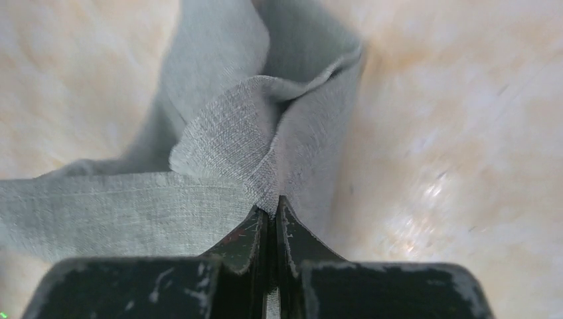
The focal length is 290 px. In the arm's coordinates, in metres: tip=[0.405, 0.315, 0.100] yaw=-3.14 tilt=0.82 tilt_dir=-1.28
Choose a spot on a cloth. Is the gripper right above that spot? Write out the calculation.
Cloth: at (235, 146)
Where the gripper would land: (302, 180)
Offset right in the image ≈ -0.016 m
Offset up in the image ≈ 0.029 m
Image right, in the arm's axes = (cos(yaw), sin(yaw)) = (cos(-3.14), sin(-3.14)) = (-1.000, -0.002)
Image up, in the arm's axes = (-sin(yaw), cos(yaw)) = (0.002, -1.000)
Move = offset right × image right + offset up × image up = -0.016 × (-1.000, -0.002) + 0.029 × (0.002, -1.000) = (0.016, -0.029) m
Target = tip + move = (0.405, 0.315) + (0.016, -0.029) = (0.421, 0.286) m
Distance to move = √(0.016² + (-0.029)²) = 0.033 m
Lined up (within 0.02 m)? 0.033 ≥ 0.02, so no
